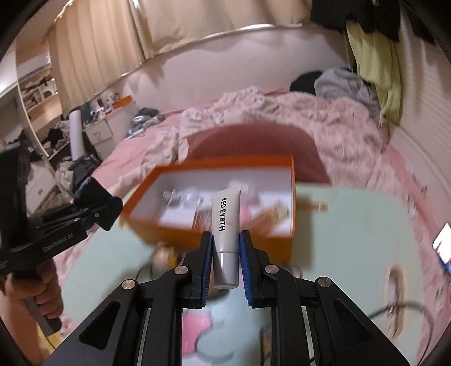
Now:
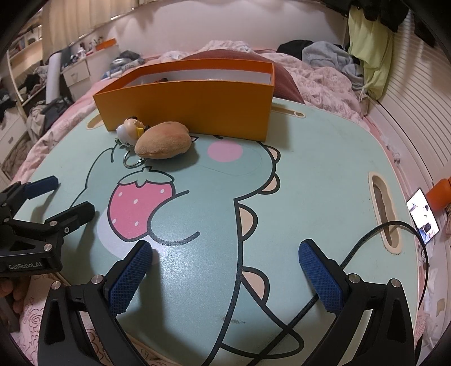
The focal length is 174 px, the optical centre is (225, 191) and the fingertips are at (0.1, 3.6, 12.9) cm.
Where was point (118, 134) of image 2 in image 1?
[154, 263]
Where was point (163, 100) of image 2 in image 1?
[189, 239]
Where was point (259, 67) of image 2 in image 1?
[278, 166]
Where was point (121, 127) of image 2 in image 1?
[156, 258]
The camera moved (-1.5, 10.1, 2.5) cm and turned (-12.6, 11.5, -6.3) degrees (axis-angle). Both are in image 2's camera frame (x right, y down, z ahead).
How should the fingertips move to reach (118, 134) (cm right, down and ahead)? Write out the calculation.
Match in image 1: (154, 263)
Lens distortion: too large to triangulate
Estimated depth ≈ 15.9 cm
Right of the camera ≈ -11.9 cm
Down from the camera ≈ -6.4 cm
Offset = (right, down, depth) - fingertips = (-11.9, -6.4, 15.9) - (0.1, 3.6, 12.9) = (-12.0, -10.0, 3.0) cm
Between the fingers? no
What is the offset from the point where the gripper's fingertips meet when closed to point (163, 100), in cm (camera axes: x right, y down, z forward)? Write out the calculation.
Match in image 1: (189, 239)
Lens distortion: too large to triangulate
Estimated depth ≈ 15.8 cm
Right of the camera ≈ -6.5 cm
Down from the camera ≈ -9.6 cm
Offset = (right, down, depth) - fingertips = (-6.5, -9.6, 15.8) - (0.1, 3.6, 12.9) = (-6.6, -13.2, 2.9) cm
Between the fingers? no
